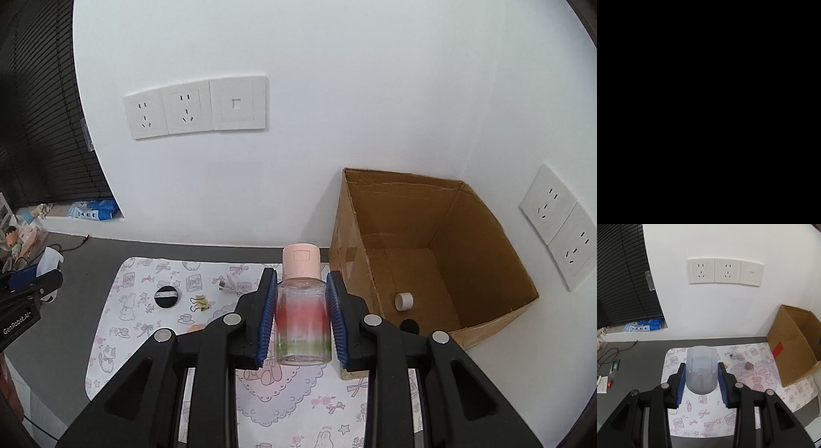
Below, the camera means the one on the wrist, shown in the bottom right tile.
Checking the translucent blue-grey plastic box located at x=701, y=369 against the grey floor located at x=633, y=361, the farther from the camera turns out to be the grey floor.
Checking the patterned mat located at x=708, y=418 against the cardboard box located at x=785, y=348, the farther from the camera turns out to be the cardboard box.
Checking the surface at x=663, y=318 against the surface at x=700, y=377, the farther from the camera turns out to be the surface at x=663, y=318.
From the lens, the surface at x=642, y=308 is about 41.4 cm away.
From the look of it, the pink heart located at x=749, y=365 is 41.1 cm from the camera.
The surface at x=638, y=364 lies at roughly 42.0 cm from the camera.
When the surface at x=685, y=353 and the surface at x=749, y=368 are compared by distance to the camera, the closer is the surface at x=749, y=368.
The patterned mat located at x=708, y=418 and the cardboard box located at x=785, y=348 sit about 40.6 cm from each other.
